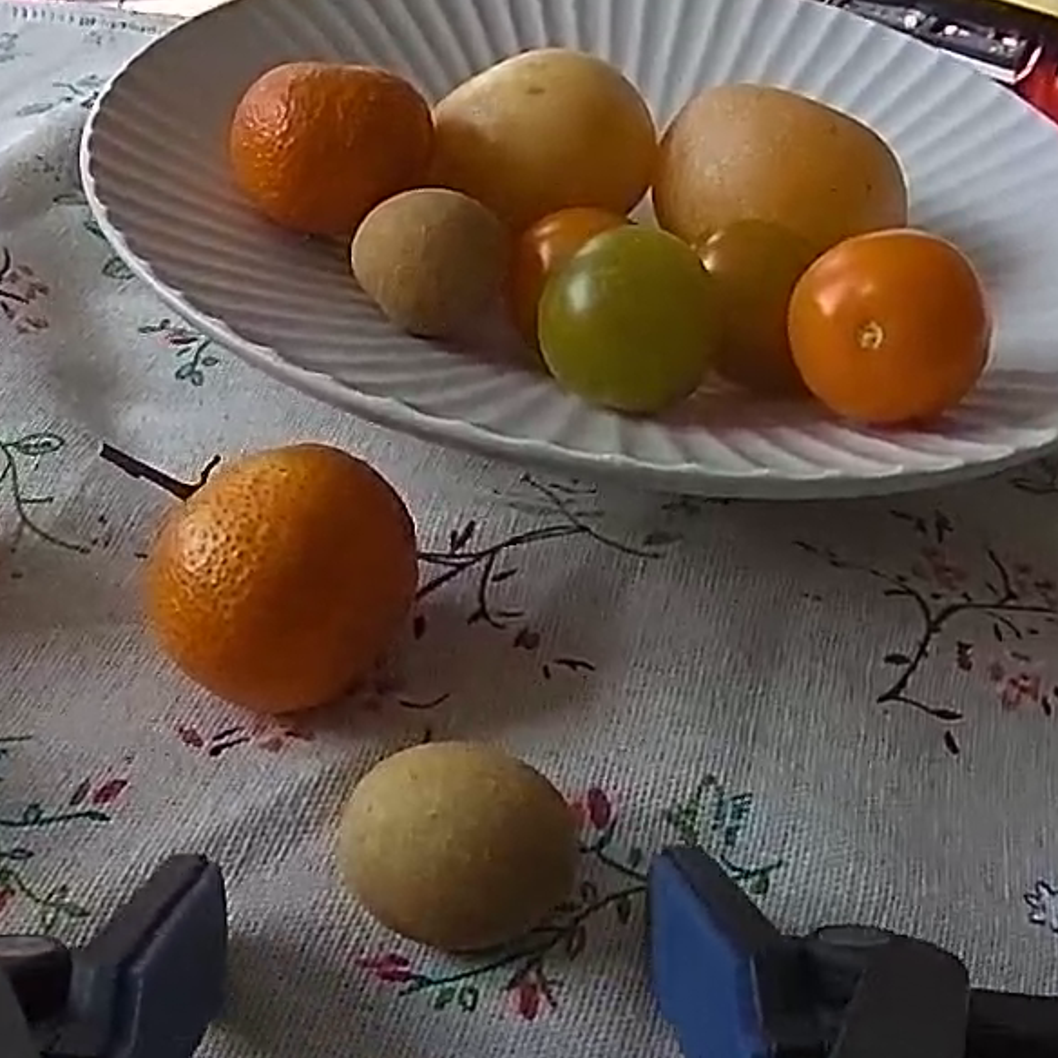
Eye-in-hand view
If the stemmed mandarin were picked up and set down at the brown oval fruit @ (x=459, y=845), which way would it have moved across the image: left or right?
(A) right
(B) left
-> A
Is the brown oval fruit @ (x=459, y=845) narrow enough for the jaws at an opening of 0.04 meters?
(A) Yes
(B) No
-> A
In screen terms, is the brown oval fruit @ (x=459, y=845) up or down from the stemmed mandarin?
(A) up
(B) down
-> B
